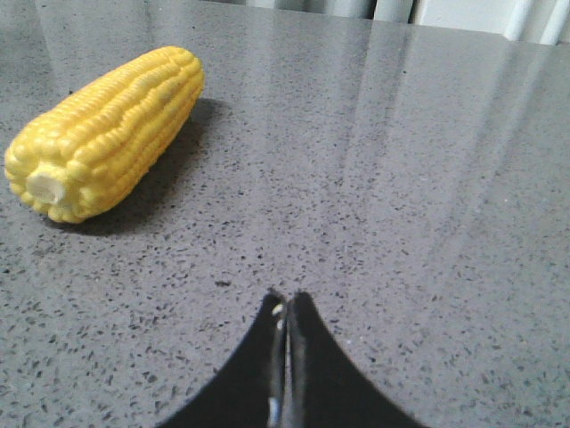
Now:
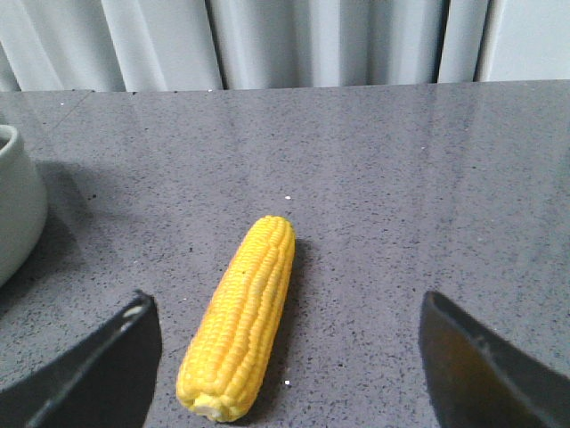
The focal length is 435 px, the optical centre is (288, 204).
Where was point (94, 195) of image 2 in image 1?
out of view
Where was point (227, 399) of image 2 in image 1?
[76, 164]
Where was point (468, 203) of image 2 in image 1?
[397, 93]
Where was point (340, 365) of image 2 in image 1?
[241, 193]
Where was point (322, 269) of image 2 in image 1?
[233, 122]
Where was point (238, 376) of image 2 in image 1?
[97, 142]
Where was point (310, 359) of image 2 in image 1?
[204, 187]
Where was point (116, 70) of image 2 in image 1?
out of view
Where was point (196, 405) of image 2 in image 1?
[30, 177]
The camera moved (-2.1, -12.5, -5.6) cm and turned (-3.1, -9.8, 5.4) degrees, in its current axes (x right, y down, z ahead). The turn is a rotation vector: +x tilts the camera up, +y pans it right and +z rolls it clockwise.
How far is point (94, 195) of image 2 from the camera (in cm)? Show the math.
Match in image 1: out of view, so can't triangulate
Estimated depth ≈ 46.4 cm
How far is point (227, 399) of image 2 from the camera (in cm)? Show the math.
Match in image 1: (76, 164)
Lens distortion: small
Corrected for the turn = (76, 164) rotated by (3.1, 9.8, -5.4) degrees = (157, 159)
Shift in y = 159 − 399 = -240 px
Pixels from centre = 159 − 204 = -45 px
Depth = (focal length × move down − pixels from centre × move ahead) ÷ shift = (435 × (-12.5) − (-45) × (-5.6)) ÷ (-240) = (-5437.5 − 252) ÷ (-240) = -5689.5 ÷ (-240) = 23.7 cm
